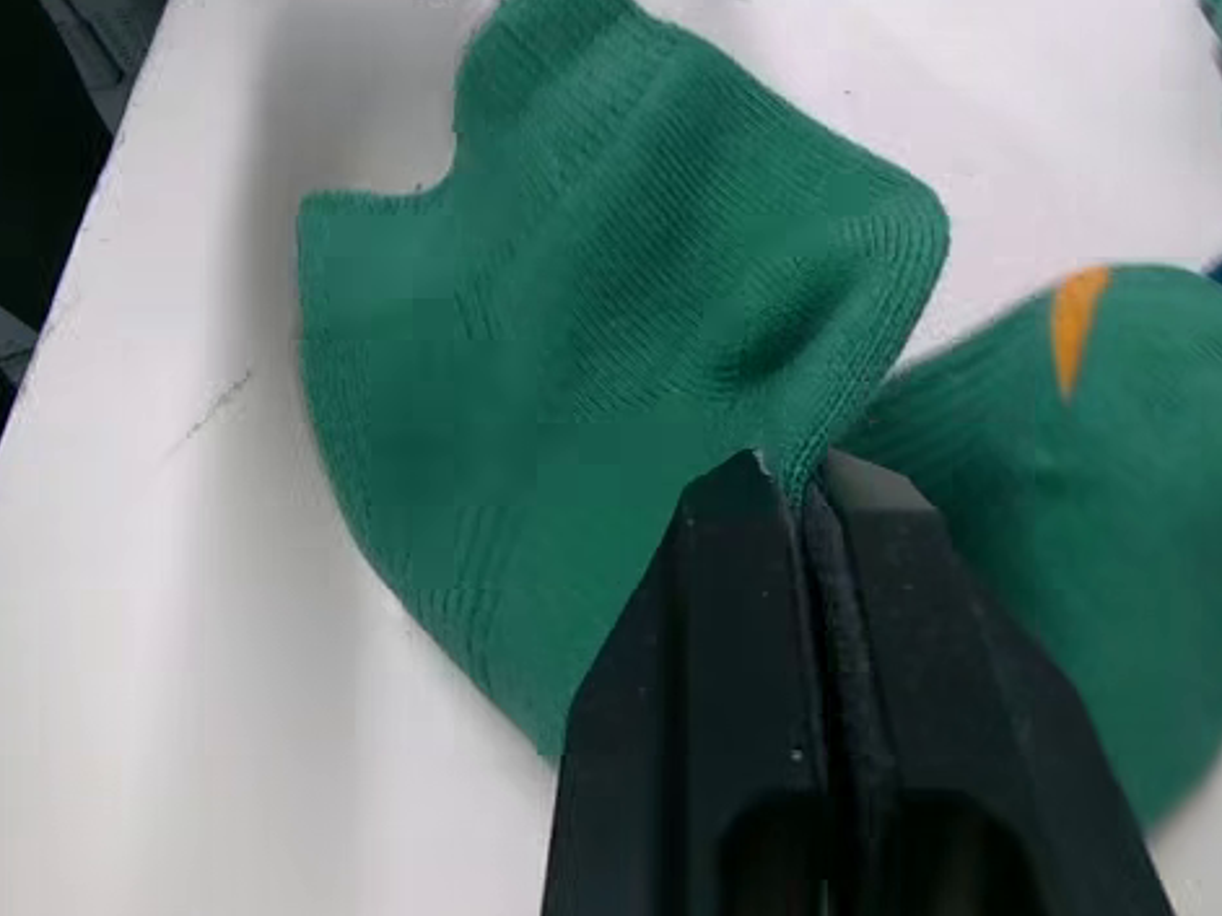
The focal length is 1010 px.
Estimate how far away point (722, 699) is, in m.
0.06
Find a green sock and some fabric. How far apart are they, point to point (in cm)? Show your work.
Green sock: at (655, 278), depth ≈ 13.0 cm
Fabric: at (1127, 447), depth ≈ 12.2 cm
Offset in the image plane ≈ 6.1 cm
Depth offset = 13.0 - 12.2 = 0.8 cm
Straight-line distance = sqrt(offset in the image plane^2 + depth offset^2) = sqrt(6.1^2 + 0.8^2) = 6.2 cm
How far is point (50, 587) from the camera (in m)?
0.16
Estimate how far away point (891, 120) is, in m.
0.20
